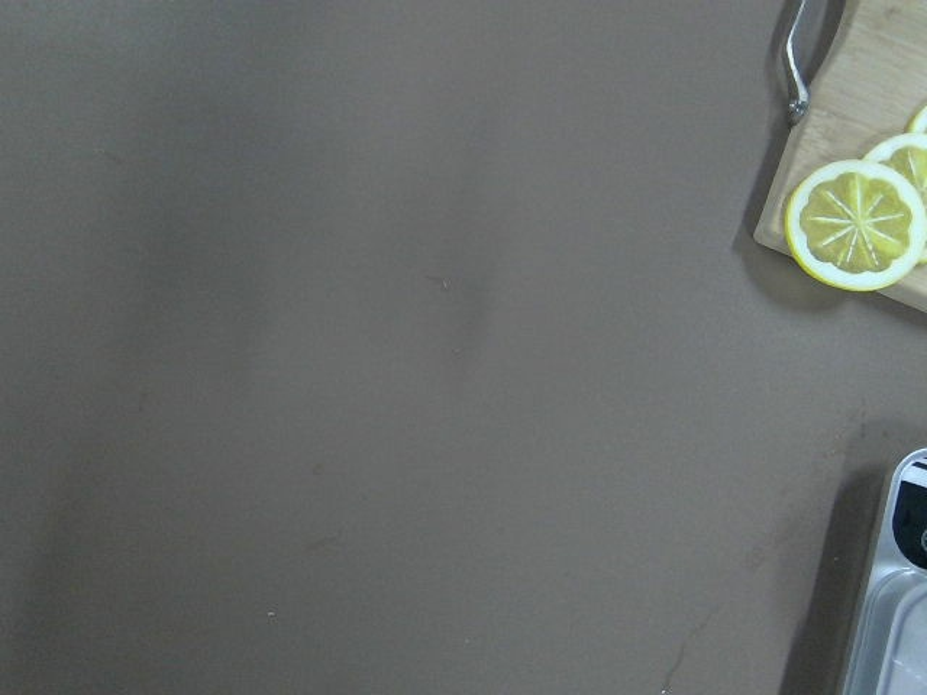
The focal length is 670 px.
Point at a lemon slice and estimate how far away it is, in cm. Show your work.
Location: (855, 216)
Edges: (856, 159), (856, 290)
Size in pixels = 290 - 159 = 131 px
Physical size ≈ 5.7 cm
Depth = focal length · physical size / size in pixels = 670 · 5.7 / 131 = 29.2 cm
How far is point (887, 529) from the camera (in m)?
0.274
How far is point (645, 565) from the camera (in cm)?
29.1
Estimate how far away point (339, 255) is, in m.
0.308
